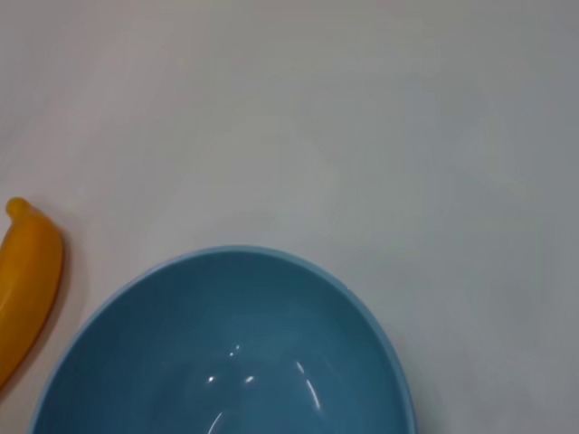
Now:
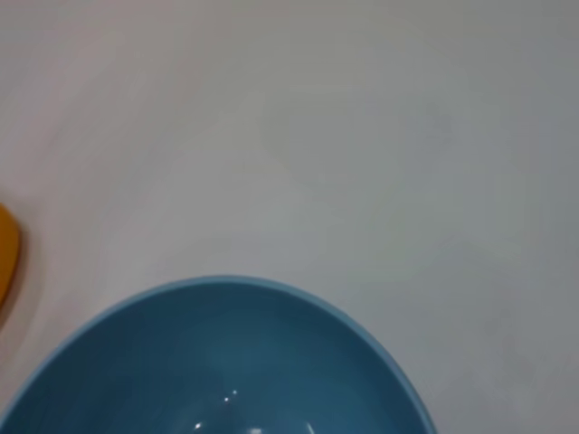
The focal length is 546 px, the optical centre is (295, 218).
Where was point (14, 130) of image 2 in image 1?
[56, 140]
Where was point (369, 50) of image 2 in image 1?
[382, 36]
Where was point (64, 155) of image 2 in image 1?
[104, 161]
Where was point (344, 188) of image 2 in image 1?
[364, 174]
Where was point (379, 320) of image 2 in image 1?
[403, 297]
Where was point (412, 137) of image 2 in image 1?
[427, 120]
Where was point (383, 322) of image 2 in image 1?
[407, 299]
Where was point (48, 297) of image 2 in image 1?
[101, 293]
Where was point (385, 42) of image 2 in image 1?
[398, 27]
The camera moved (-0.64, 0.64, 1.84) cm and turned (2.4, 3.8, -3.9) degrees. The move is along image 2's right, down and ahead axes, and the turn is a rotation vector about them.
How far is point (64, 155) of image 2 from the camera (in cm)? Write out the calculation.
Same point in image 1: (104, 161)
Lens distortion: small
Without the rotation = (104, 161) rotated by (-2.4, -3.8, 3.9) degrees = (67, 168)
Disparity in y = 168 - 155 = 13 px
Pixels from centre = 168 - 218 = -50 px
Depth = (focal length × move down - pixels from centre × move ahead) / disparity = (546 × 0.64 - (-50) × 1.84) / 13 = (349.44 - (-92)) / 13 = 441.44 / 13 = 34.0 cm
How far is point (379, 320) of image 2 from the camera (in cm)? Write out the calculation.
Same point in image 1: (403, 297)
Lens distortion: small
Without the rotation = (403, 297) rotated by (-2.4, -3.8, 3.9) degrees = (360, 325)
Disparity in x = 360 - 379 = -19 px
Pixels from centre = 360 - 295 = 65 px
Depth = (focal length × move right - pixels from centre × move ahead) / disparity = (546 × (-0.64) - 65 × 1.84) / (-19) = (-349.44 - 119.6) / (-19) = -469.04 / (-19) = 24.7 cm
